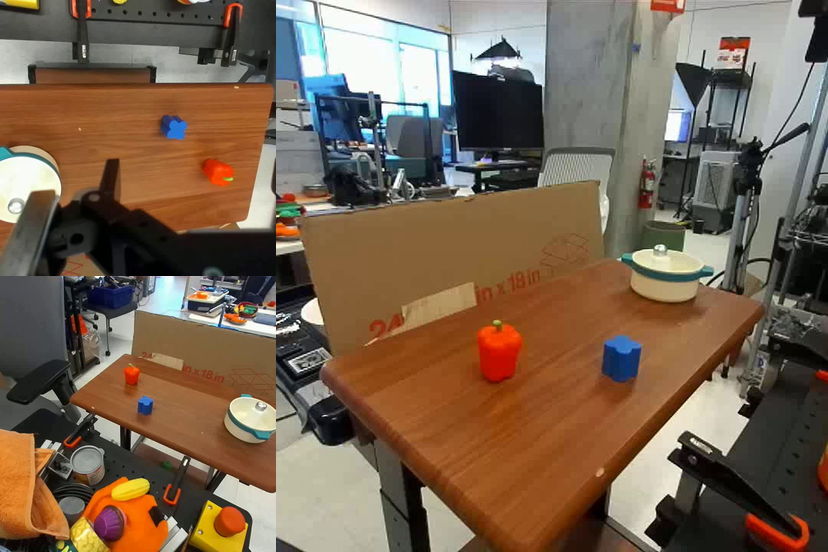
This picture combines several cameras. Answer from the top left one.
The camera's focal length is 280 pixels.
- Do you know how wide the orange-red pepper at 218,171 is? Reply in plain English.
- From the image, the width of the orange-red pepper at 218,171 is estimated at 5.0 centimeters.
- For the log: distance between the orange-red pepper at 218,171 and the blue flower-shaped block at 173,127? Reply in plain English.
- The segment joining the orange-red pepper at 218,171 and the blue flower-shaped block at 173,127 has a length of 14.1 centimeters.
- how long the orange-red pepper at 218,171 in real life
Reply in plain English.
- From one end to the other, the orange-red pepper at 218,171 is roughly 7.1 centimeters.
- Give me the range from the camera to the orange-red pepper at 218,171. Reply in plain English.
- The distance from the camera to the orange-red pepper at 218,171 comes out to 57.0 centimeters.
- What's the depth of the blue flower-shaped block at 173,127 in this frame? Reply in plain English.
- The scene depth at the blue flower-shaped block at 173,127 is 51.6 centimeters.
